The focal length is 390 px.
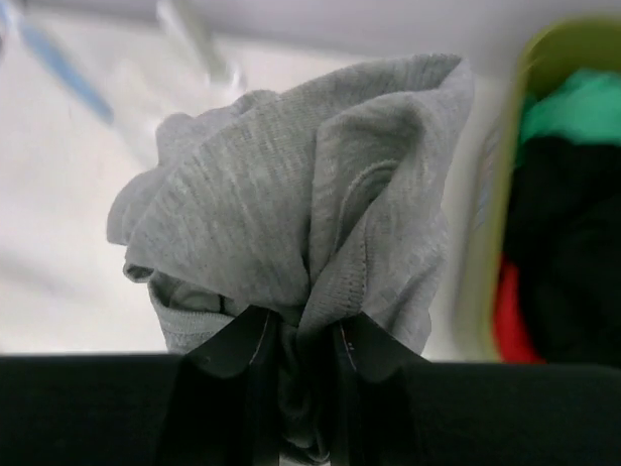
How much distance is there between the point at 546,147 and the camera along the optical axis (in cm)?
37.3

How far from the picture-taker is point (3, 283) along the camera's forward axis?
21.14 inches

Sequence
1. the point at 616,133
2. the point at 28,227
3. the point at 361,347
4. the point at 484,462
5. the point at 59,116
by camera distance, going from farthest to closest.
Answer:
the point at 59,116
the point at 28,227
the point at 616,133
the point at 361,347
the point at 484,462

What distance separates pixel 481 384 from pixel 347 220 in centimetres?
8.3

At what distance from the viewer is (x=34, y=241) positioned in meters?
0.55

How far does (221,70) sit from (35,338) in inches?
17.38

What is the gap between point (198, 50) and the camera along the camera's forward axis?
603mm

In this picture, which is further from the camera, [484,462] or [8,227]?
[8,227]

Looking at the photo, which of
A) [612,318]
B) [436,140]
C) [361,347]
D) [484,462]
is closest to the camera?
[484,462]

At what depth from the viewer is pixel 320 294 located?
0.325ft

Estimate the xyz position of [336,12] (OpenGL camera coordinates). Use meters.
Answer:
(0.037, 0.318, -0.570)

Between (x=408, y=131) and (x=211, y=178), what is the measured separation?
0.06 meters

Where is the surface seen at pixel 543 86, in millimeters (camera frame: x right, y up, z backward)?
(270, 170, -455)

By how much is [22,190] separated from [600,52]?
77.0 centimetres

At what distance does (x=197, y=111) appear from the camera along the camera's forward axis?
59.7 centimetres

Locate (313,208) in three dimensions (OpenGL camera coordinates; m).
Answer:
(0.001, 0.007, -0.110)

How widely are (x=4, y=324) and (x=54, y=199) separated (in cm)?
18.3

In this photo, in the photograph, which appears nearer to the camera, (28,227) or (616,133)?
(616,133)

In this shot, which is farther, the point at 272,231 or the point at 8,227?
the point at 8,227

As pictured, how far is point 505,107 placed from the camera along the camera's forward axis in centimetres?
39.6

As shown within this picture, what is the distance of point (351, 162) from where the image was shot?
111mm

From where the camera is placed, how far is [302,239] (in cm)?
11.3

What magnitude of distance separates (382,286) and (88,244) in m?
0.54
